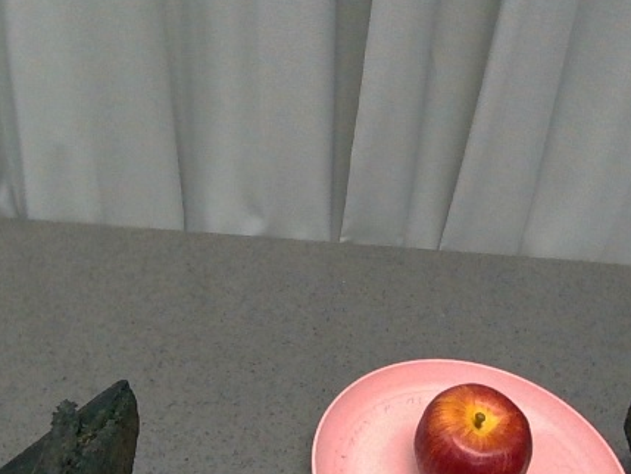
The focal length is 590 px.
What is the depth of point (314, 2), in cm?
60.0
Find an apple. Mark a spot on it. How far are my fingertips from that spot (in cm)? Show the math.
Where the fingertips would meet: pixel (382, 402), depth ≈ 10.2 cm
Apple: pixel (472, 433), depth ≈ 38.4 cm
Forward = object depth − fingertip depth = 38.4 − 10.2 = 28.2 cm
Right of the fingertips ≈ 8.8 cm
Down from the fingertips ≈ 7.2 cm
Total distance = √(forward² + right² + down²) = √(28.2² + 8.8² + 7.2²) = 30.4 cm
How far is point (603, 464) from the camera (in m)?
0.434
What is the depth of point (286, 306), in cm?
62.3
